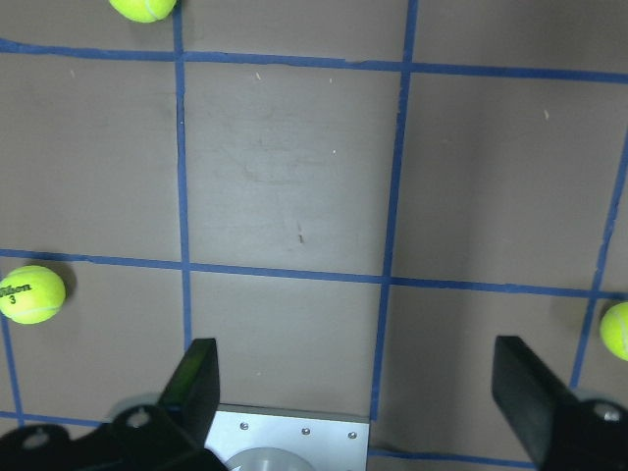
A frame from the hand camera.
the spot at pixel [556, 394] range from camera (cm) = 10.8
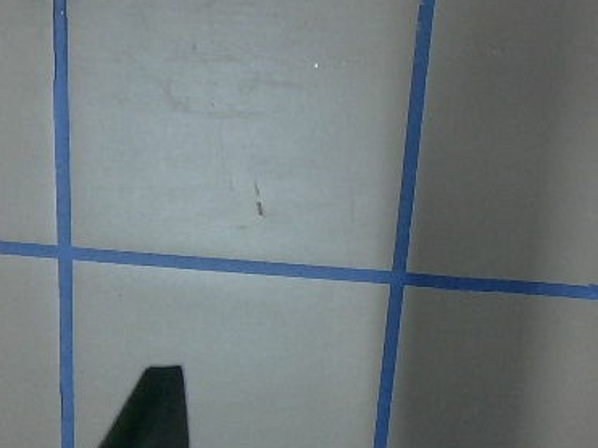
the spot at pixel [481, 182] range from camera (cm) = 50.5
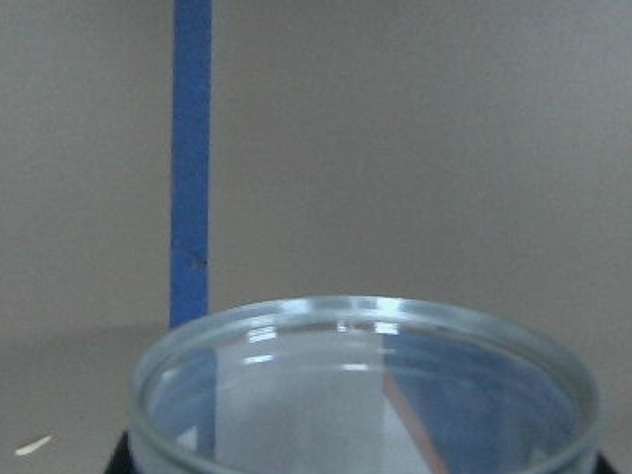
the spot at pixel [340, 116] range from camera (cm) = 19.7
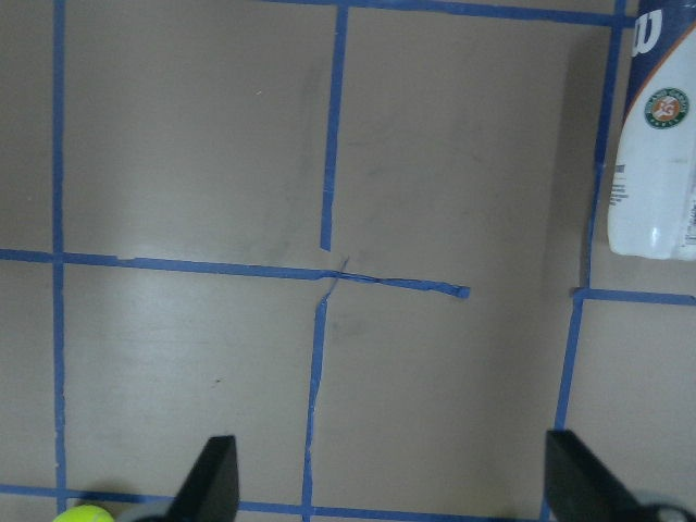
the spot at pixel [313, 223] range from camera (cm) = 45.5
